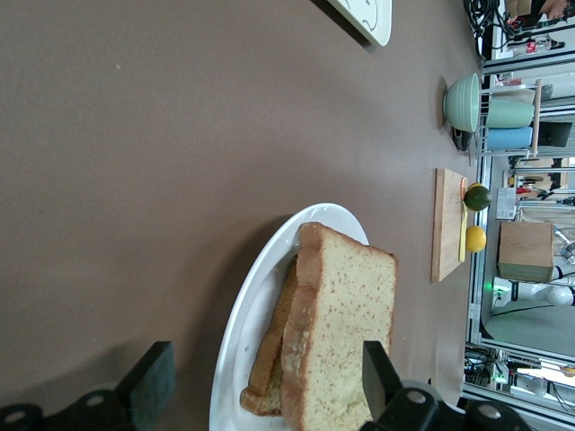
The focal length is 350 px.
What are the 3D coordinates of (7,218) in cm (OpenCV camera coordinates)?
(-10.4, 0.0, 12.7)

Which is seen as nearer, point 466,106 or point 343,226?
point 343,226

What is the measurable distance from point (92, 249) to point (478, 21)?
1.231 m

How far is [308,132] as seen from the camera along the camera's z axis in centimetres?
29.5

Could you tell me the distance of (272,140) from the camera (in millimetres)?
254

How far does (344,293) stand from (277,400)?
84 millimetres

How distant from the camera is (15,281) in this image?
12.9cm

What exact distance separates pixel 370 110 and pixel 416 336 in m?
0.441

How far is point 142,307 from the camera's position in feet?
0.570

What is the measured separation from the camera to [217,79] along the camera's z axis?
0.208 meters

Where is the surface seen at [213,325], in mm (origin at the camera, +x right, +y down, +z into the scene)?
(-48, 65, 214)

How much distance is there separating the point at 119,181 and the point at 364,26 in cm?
30.9

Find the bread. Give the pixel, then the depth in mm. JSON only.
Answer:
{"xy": [337, 341], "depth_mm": 224}

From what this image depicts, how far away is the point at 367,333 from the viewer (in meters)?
0.251

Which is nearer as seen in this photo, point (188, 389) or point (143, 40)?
point (143, 40)

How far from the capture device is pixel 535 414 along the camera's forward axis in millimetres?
1059

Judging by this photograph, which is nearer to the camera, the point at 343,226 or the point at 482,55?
the point at 343,226

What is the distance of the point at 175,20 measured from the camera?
0.181 meters
